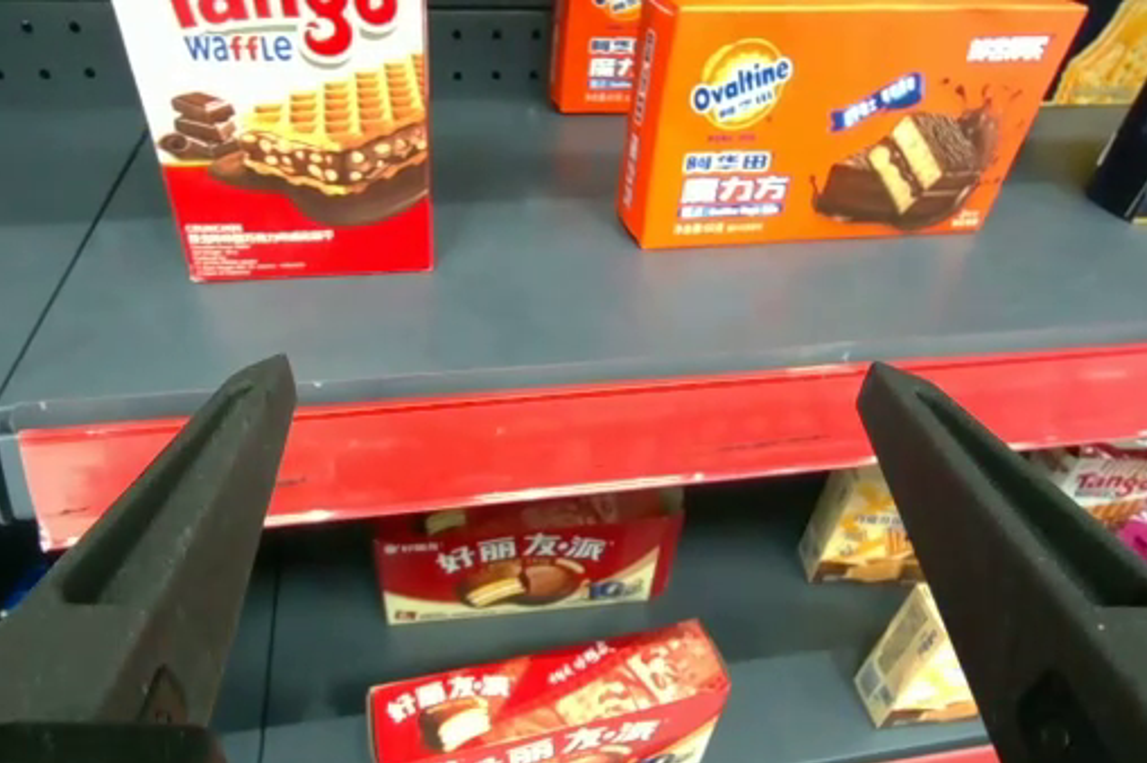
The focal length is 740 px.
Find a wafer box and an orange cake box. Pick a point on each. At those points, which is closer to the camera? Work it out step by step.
Wafer box: at (278, 80), depth ≈ 25.1 cm
Orange cake box: at (832, 116), depth ≈ 29.9 cm
Depths: 25.1 < 29.9
Closer to the camera: wafer box
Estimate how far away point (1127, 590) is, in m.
0.079
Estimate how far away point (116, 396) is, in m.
0.240
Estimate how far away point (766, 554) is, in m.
0.710
